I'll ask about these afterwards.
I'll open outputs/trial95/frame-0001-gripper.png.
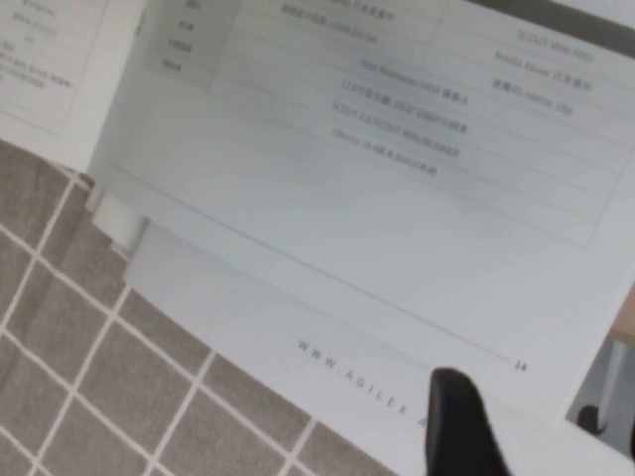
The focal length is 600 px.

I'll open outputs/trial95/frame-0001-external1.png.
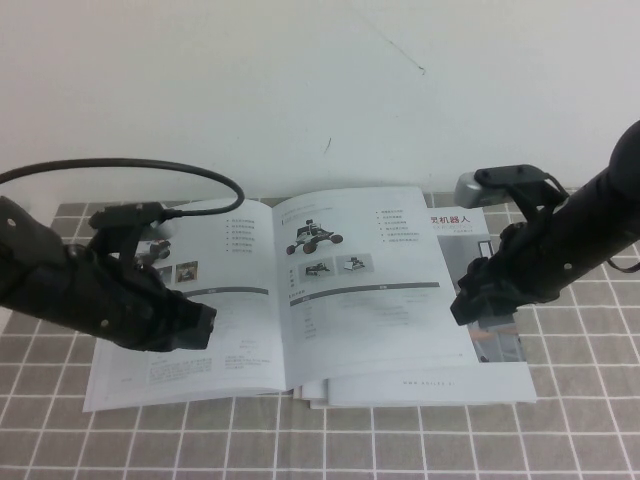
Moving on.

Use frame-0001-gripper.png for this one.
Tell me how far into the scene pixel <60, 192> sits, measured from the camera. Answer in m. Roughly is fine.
0.27 m.

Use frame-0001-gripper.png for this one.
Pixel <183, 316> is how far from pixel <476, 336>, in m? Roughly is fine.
0.11 m.

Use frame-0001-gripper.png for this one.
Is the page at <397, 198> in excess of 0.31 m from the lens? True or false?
False.

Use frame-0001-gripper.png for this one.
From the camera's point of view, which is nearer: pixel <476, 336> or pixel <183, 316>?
Pixel <476, 336>.

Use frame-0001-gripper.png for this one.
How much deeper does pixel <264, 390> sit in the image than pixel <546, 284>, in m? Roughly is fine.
0.05 m.

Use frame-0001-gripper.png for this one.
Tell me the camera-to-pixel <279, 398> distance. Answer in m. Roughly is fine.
0.24 m.

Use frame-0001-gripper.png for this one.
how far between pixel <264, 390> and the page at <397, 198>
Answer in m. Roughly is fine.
0.10 m.

